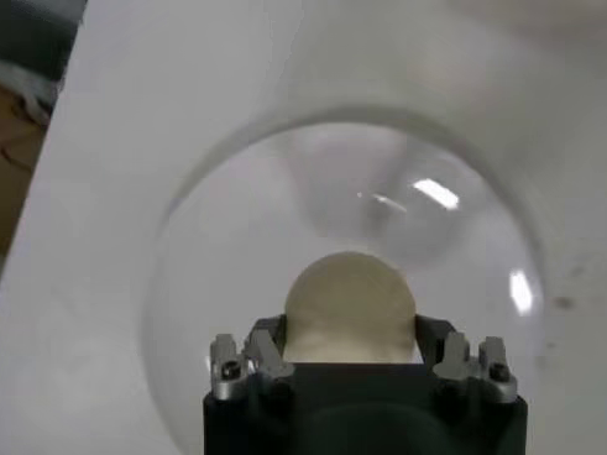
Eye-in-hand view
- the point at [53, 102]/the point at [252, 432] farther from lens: the point at [53, 102]
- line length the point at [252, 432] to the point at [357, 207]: 22 cm
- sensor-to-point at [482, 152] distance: 32 cm
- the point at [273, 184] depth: 32 cm
